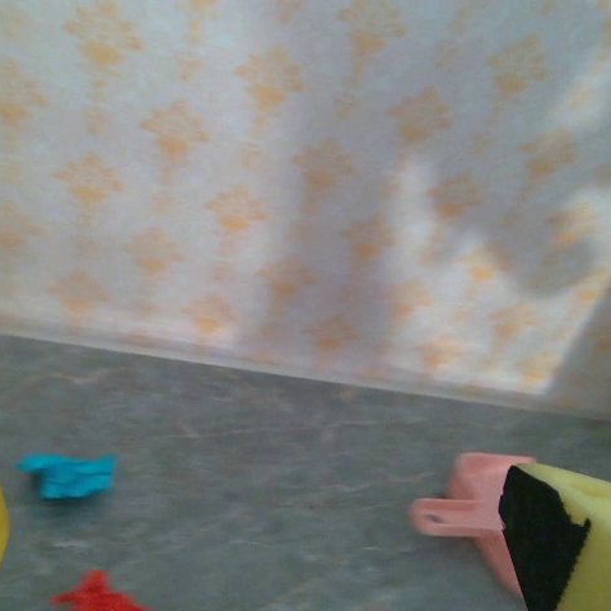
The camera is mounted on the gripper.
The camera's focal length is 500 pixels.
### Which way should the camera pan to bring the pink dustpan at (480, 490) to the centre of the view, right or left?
right

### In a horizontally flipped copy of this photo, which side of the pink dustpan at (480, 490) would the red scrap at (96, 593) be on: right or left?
right

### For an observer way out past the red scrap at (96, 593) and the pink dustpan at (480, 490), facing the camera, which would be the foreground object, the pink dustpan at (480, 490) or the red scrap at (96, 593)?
the pink dustpan

